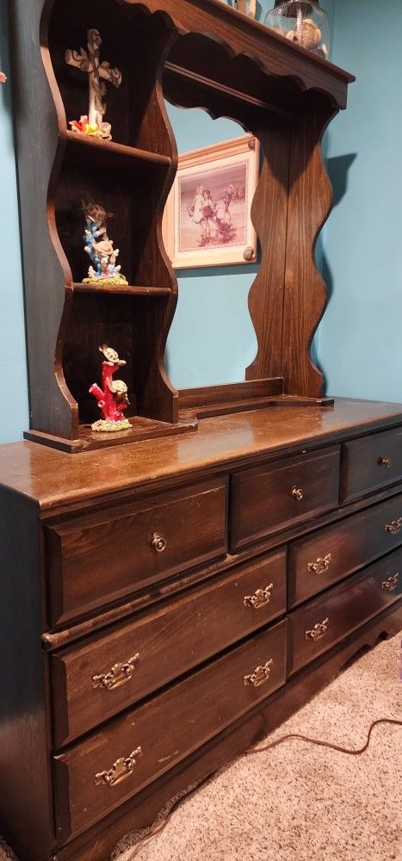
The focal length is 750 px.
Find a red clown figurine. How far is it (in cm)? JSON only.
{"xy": [111, 394], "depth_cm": 177.4}
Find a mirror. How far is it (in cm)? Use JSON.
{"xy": [207, 285], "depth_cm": 216.9}
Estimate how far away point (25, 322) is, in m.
1.71
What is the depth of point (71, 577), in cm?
136.1
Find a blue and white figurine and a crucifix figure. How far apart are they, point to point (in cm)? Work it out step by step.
Blue and white figurine: pixel (101, 248), depth ≈ 172.8 cm
Crucifix figure: pixel (94, 85), depth ≈ 168.8 cm
Gap in the image plane ≈ 35.7 cm
Depth gap = 172.8 - 168.8 = 4.0 cm
Straight-line distance = sqrt(gap in the image plane^2 + depth gap^2) = sqrt(35.7^2 + 4.0^2) = 35.9 cm
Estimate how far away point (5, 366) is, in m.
1.70
